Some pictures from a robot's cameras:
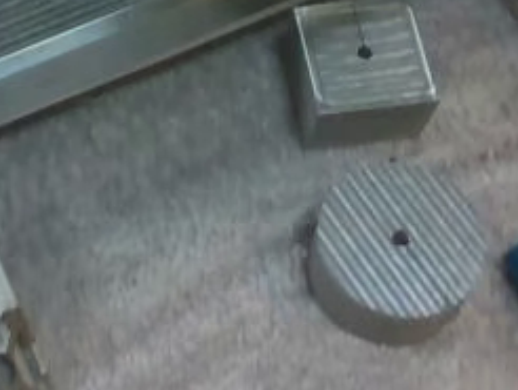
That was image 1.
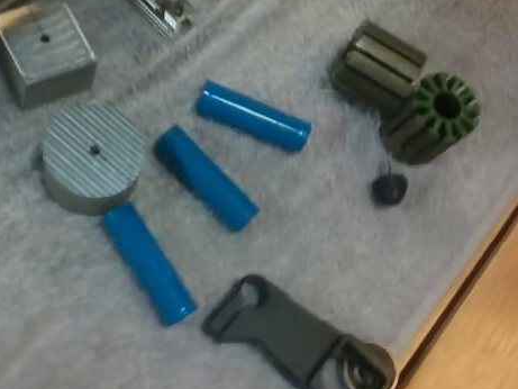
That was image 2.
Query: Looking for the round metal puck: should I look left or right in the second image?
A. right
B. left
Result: B. left
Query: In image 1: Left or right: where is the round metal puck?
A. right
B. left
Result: A. right
